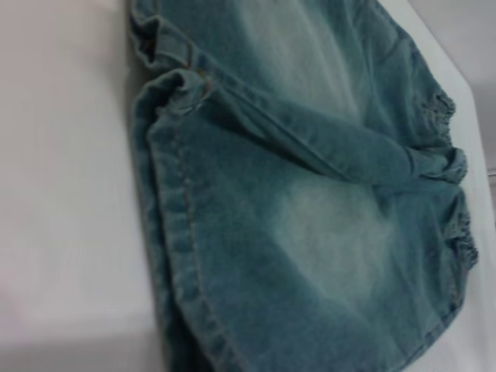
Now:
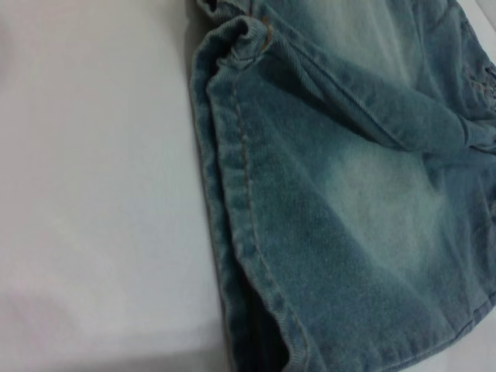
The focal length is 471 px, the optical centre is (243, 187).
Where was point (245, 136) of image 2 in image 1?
[187, 180]
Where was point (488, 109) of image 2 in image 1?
[439, 136]
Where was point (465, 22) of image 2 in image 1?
[416, 53]
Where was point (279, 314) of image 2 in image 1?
[216, 358]
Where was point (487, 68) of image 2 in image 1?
[438, 96]
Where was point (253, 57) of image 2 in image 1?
[192, 105]
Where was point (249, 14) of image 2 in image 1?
[188, 65]
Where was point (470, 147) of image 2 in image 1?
[420, 176]
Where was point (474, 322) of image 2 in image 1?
[426, 346]
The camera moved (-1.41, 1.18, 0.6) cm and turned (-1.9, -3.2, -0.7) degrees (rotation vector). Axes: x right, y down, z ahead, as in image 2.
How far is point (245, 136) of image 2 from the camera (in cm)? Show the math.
Same point in image 1: (187, 180)
Lens distortion: small
With the camera's turn undone = (187, 180) rotated by (1.9, 3.2, 0.7) degrees = (214, 164)
Shift in x = 214 − 245 = -31 px
Pixels from centre = 214 − 243 = -29 px
Depth = (focal length × move right − pixels from centre × move ahead) / shift = (471 × (-1.41) − (-29) × 0.6) / (-31) = (-664.11 − (-17.4)) / (-31) = -646.71 / (-31) = 20.9 cm
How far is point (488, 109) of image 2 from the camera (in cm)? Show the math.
Same point in image 1: (439, 136)
Lens distortion: small
With the camera's turn undone = (439, 136) rotated by (1.9, 3.2, 0.7) degrees = (472, 121)
Shift in x = 472 − 488 = -16 px
Pixels from centre = 472 − 243 = 229 px
Depth = (focal length × move right − pixels from centre × move ahead) / shift = (471 × (-1.41) − 229 × 0.6) / (-16) = (-664.11 − 137.4) / (-16) = -801.51 / (-16) = 50.1 cm
